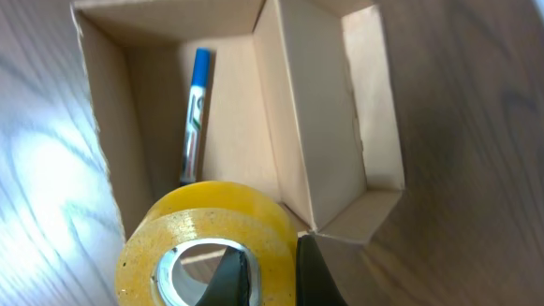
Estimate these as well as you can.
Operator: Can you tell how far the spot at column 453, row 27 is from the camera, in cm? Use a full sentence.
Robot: Looking through the camera, the spot at column 453, row 27 is about 34.9 centimetres away.
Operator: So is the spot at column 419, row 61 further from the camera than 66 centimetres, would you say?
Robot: no
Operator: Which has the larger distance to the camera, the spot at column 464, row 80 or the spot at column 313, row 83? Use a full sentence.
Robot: Measured from the camera, the farther of the spot at column 464, row 80 and the spot at column 313, row 83 is the spot at column 464, row 80.
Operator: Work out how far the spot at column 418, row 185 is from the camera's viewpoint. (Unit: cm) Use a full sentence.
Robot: The range from the camera to the spot at column 418, row 185 is 35.4 centimetres.
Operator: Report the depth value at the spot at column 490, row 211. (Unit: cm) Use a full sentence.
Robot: The depth of the spot at column 490, row 211 is 37.0 centimetres.
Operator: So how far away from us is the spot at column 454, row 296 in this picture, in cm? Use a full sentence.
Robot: The camera is separated from the spot at column 454, row 296 by 37.0 centimetres.
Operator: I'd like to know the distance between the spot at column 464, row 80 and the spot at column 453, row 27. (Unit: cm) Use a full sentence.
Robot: The estimated distance from the spot at column 453, row 27 to the spot at column 464, row 80 is 6.3 centimetres.
